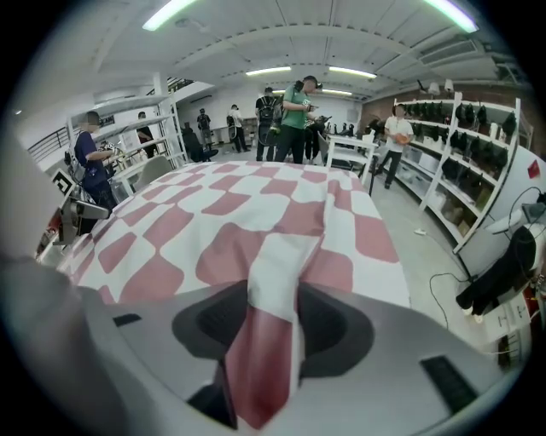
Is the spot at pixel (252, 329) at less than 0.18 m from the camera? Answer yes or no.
Yes.
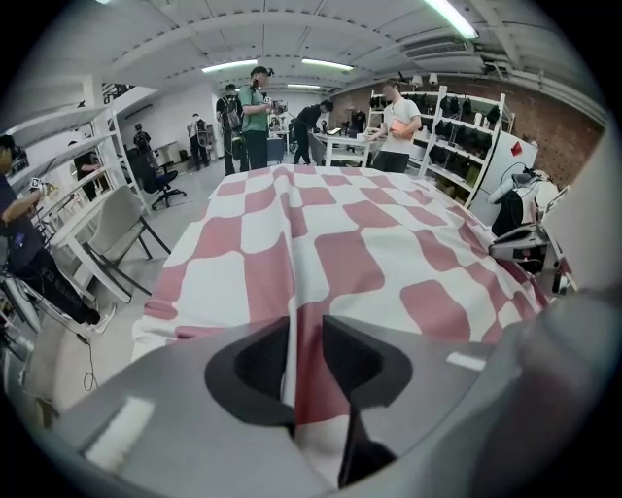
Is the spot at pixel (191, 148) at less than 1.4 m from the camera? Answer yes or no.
No.
